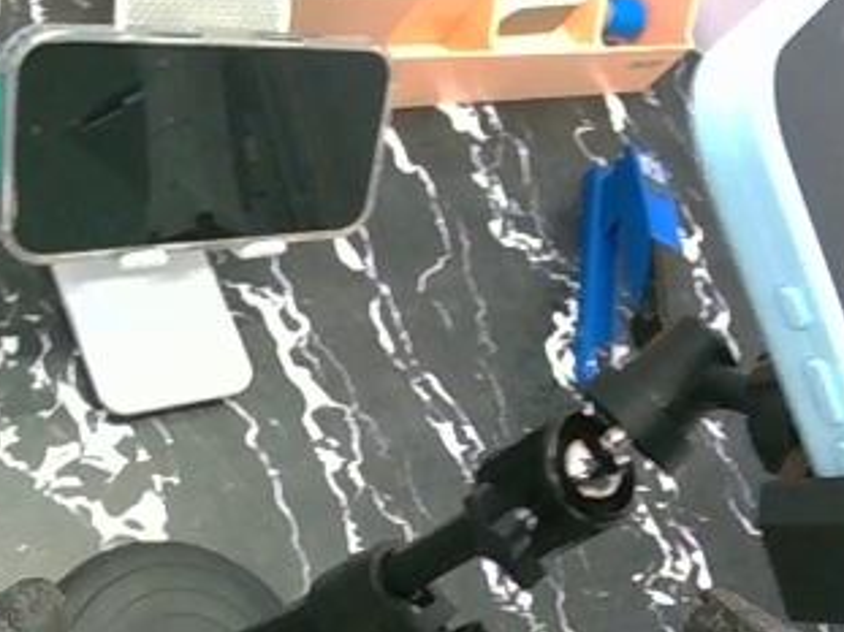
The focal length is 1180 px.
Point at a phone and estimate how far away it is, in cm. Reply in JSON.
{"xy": [185, 142], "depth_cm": 39.6}
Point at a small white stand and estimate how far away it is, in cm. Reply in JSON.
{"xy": [145, 305], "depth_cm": 46.5}
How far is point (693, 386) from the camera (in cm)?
24.1
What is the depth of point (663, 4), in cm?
69.0
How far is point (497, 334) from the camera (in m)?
0.57
